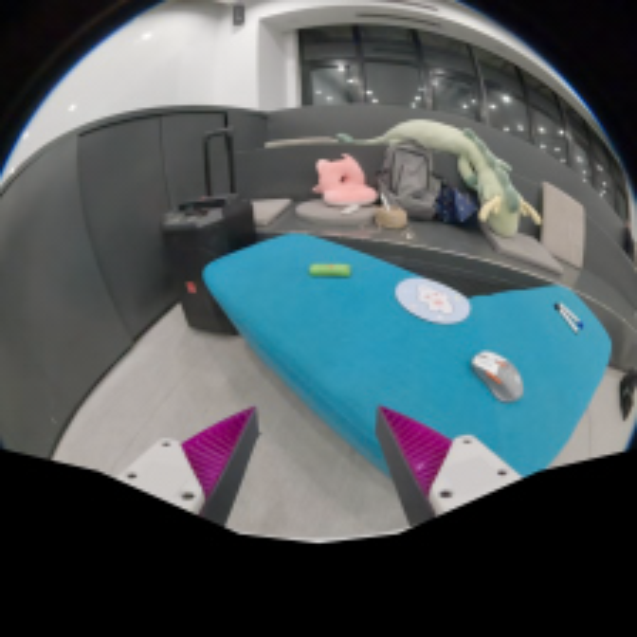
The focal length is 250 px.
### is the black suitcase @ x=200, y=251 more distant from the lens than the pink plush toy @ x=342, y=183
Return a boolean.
False

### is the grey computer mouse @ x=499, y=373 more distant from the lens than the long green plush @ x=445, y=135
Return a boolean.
False

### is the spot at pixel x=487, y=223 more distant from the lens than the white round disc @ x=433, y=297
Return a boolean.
True

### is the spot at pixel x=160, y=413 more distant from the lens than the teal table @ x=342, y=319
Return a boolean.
True

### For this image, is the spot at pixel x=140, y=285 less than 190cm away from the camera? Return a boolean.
True

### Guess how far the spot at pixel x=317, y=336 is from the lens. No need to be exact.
19in.

